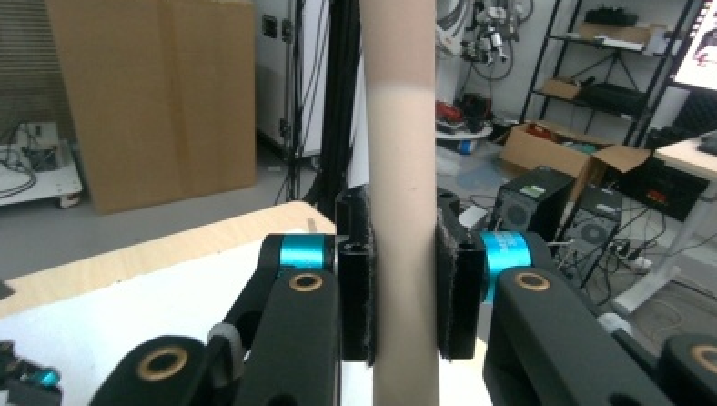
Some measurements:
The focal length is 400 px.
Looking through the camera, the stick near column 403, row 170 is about 3.2 in away.
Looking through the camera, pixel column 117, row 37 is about 61.0 in away.
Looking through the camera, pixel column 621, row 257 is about 71.0 in away.
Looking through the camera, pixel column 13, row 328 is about 16.3 in away.
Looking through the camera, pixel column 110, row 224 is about 69.8 in away.
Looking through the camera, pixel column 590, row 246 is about 60.6 in away.
